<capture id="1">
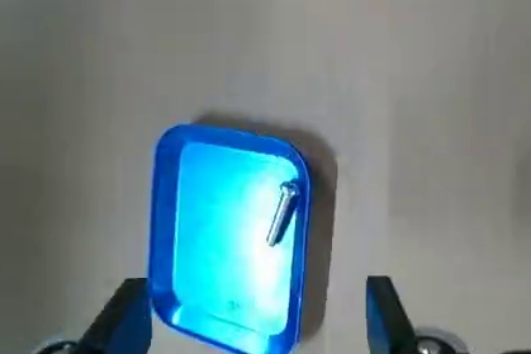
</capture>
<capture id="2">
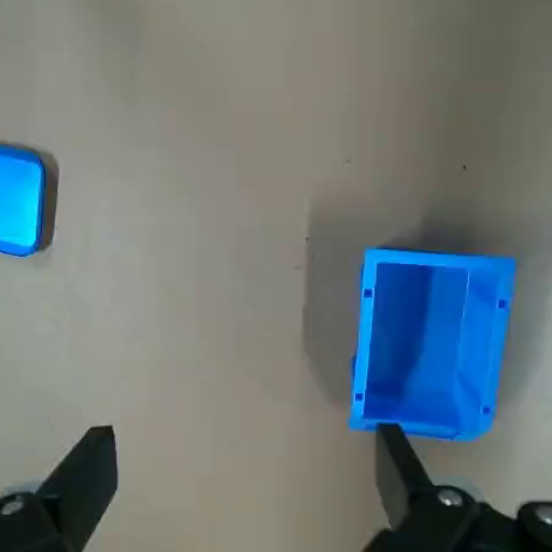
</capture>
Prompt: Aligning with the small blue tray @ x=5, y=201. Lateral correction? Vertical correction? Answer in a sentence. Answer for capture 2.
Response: The move is 27.4 cm left and 8.4 cm up.

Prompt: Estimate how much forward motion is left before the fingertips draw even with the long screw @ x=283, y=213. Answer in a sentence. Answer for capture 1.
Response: That'd be 7.2 cm.

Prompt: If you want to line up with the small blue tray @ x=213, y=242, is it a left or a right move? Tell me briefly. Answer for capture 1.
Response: My answer: left.

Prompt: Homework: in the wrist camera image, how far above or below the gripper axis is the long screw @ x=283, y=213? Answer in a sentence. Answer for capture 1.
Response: Move 0.2 cm up.

